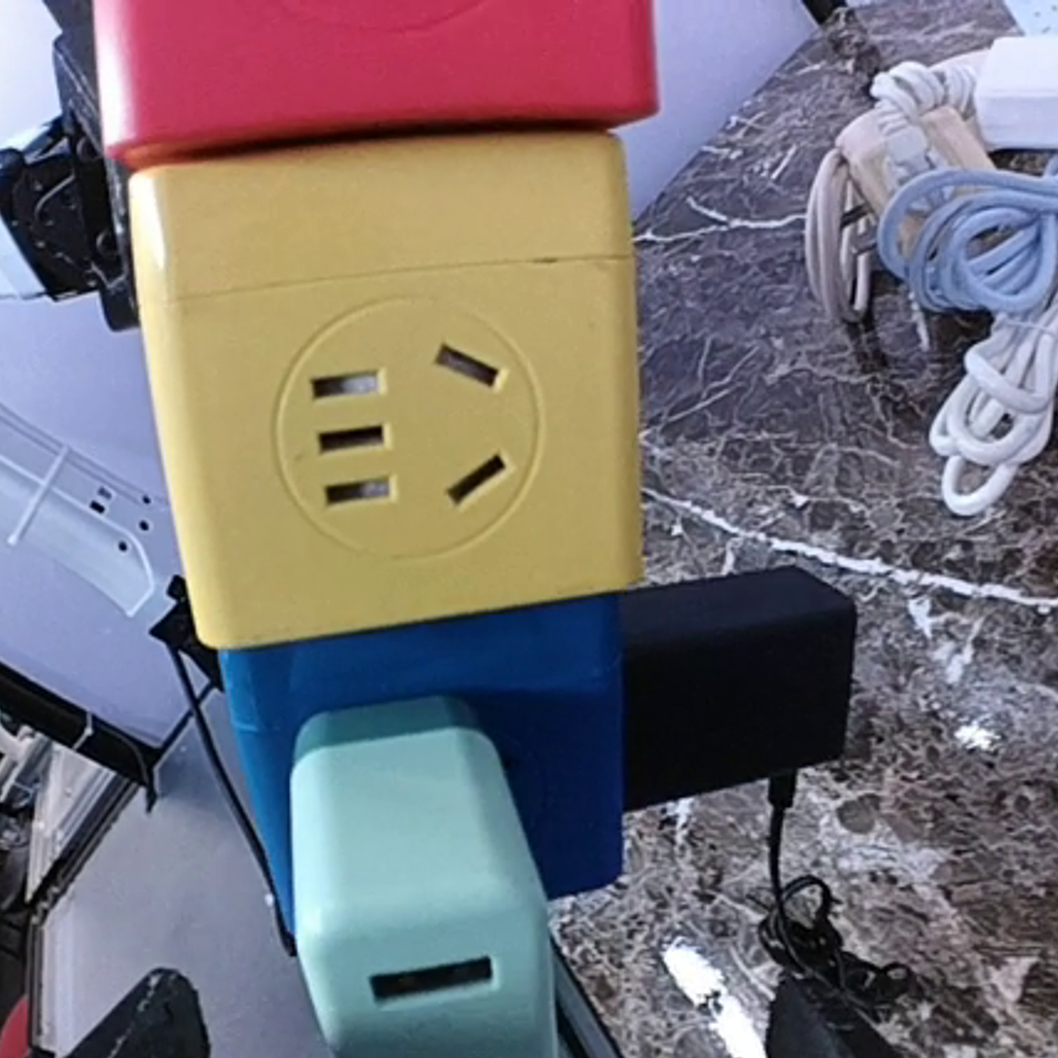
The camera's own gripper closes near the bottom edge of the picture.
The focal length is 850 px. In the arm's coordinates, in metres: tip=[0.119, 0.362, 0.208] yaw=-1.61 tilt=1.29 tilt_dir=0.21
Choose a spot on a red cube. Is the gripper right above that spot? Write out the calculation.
Red cube: pixel (199, 75)
Where the gripper would land: (508, 1028)
Offset right in the picture ~ 0.036 m, ignoring height (the point only appears left of the landing spot because of the viewpoint)
Offset up in the picture ~ 0.059 m
Picture right, in the arm's axes = (cos(yaw), sin(yaw)) = (cos(-1.61), sin(-1.61)) = (-0.039, -0.999)
Picture up, in the arm's axes = (-sin(yaw), cos(yaw)) = (0.999, -0.039)
Move = offset right * picture right + offset up * picture up = 0.036 * (-0.039, -0.999) + 0.059 * (0.999, -0.039) = (0.058, -0.038) m
Target = tip + move = (0.119, 0.362) + (0.058, -0.038) = (0.177, 0.324) m
Length of the move = sqrt(0.058**2 + (-0.038)**2) = 0.069 m
Lined up (within 0.02 m)? 0.069 >= 0.02, so no
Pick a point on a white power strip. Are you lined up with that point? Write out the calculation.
White power strip: pixel (1054, 92)
Where the gripper would land: (508, 1028)
Offset right in the picture ~ 0.210 m
Offset up in the picture ~ 0.308 m
Picture right, in the arm's axes = (cos(yaw), sin(yaw)) = (cos(-1.61), sin(-1.61)) = (-0.039, -0.999)
Picture up, in the arm's axes = (-sin(yaw), cos(yaw)) = (0.999, -0.039)
Move = offset right * picture right + offset up * picture up = 0.210 * (-0.039, -0.999) + 0.308 * (0.999, -0.039) = (0.300, -0.222) m
Target = tip + move = (0.119, 0.362) + (0.300, -0.222) = (0.419, 0.140) m
Length of the move = sqrt(0.300**2 + (-0.222)**2) = 0.373 m
Lined up (within 0.02 m)? 0.373 >= 0.02, so no
